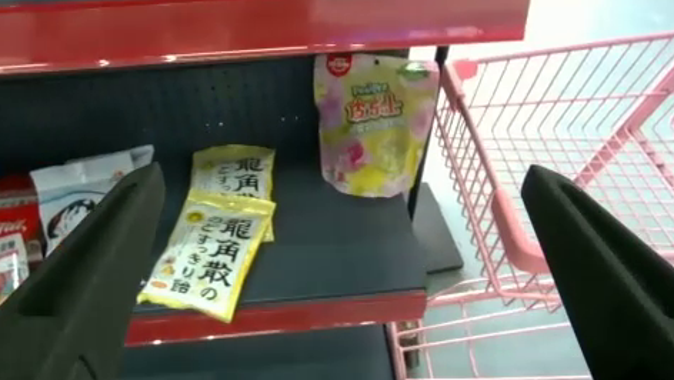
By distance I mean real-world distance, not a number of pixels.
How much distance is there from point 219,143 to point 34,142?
291mm

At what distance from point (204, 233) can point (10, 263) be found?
0.840 feet

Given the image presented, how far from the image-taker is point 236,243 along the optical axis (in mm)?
636

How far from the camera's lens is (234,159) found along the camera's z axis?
2.455ft

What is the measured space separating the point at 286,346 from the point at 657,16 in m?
2.262

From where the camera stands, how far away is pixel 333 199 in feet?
2.394

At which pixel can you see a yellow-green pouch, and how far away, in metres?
(371, 119), 0.669 metres

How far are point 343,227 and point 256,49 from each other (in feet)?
1.382

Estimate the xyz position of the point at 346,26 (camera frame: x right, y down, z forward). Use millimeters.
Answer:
(5, -105, 307)

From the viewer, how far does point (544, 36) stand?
6.839 feet

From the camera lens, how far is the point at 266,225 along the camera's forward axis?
0.662 metres

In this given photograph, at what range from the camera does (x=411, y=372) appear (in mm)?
1004

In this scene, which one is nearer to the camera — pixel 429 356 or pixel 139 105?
pixel 139 105

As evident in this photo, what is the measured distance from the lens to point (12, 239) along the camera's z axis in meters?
0.604

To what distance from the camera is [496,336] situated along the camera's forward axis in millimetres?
1083

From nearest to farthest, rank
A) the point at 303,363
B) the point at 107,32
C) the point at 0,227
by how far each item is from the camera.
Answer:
the point at 107,32
the point at 0,227
the point at 303,363

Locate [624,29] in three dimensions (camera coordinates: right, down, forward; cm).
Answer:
(123.5, -69.3, 213.6)

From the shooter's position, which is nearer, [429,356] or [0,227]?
[0,227]
